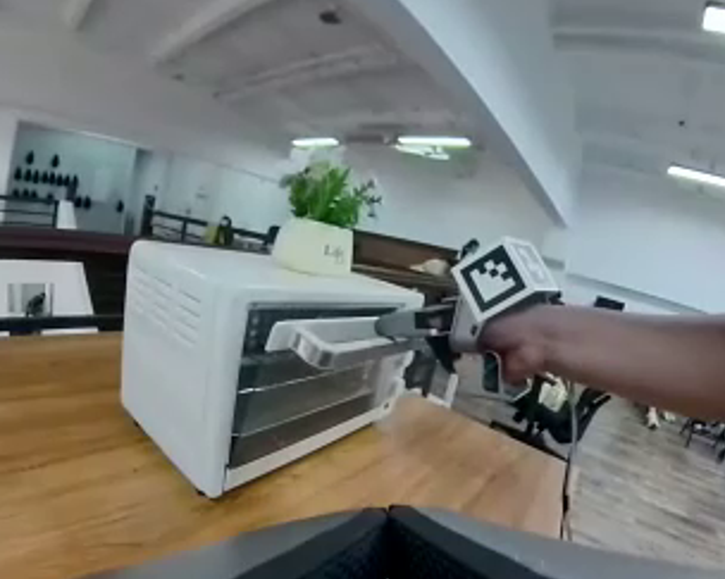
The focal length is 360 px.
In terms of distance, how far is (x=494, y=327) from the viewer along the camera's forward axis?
34.8 centimetres

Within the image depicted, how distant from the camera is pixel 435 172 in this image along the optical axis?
5.864 metres

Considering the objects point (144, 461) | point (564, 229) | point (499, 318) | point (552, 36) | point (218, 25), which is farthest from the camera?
point (564, 229)

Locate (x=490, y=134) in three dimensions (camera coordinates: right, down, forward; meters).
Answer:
(0.954, -1.202, 2.564)

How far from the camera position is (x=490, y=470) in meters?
0.603

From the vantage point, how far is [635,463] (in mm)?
2454

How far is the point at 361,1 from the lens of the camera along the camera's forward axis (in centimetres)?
136.6

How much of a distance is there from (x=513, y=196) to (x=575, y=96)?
1820 mm

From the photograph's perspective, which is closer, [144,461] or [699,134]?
[144,461]

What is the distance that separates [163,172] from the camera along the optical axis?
556.2 cm

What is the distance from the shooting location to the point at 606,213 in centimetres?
465.1

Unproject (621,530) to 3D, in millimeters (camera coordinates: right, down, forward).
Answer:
(1579, 1464, 1602)

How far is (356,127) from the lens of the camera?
19.157 feet

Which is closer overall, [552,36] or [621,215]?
[552,36]

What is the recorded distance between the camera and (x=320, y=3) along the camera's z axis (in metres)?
3.250

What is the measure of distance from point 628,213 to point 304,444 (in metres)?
5.800

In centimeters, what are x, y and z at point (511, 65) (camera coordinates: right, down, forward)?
(106.7, -168.6, 233.7)

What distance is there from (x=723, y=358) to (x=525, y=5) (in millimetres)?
3255

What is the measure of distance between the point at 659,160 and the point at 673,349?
5.775 metres

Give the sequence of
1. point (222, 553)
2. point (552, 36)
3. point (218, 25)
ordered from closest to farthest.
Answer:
point (222, 553) → point (552, 36) → point (218, 25)

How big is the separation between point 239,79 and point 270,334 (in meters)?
6.267

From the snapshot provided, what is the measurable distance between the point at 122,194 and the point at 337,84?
382.8 centimetres

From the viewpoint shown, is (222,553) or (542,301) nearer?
(222,553)
